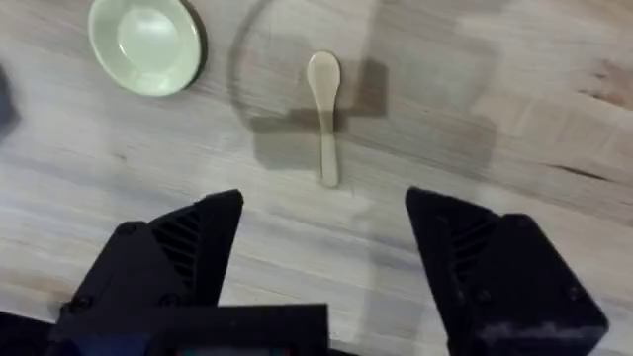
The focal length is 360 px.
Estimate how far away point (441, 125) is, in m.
0.29
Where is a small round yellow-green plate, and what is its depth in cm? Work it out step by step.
Location: (143, 34)
Edge pixels: (93, 47), (200, 47)
Size in the image = 200 - 93 = 107 px
Actual size ~ 7.8 cm
Distance from the camera = focal length * actual size / size in the image = 360 * 7.8 / 107 = 26.2 cm
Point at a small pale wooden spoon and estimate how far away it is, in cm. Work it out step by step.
Location: (323, 68)
Edge pixels: (323, 51), (323, 183)
Size in the image = 183 - 51 = 132 px
Actual size ~ 10.8 cm
Distance from the camera = focal length * actual size / size in the image = 360 * 10.8 / 132 = 29.5 cm
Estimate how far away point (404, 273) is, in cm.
35.7
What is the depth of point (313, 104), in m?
0.28
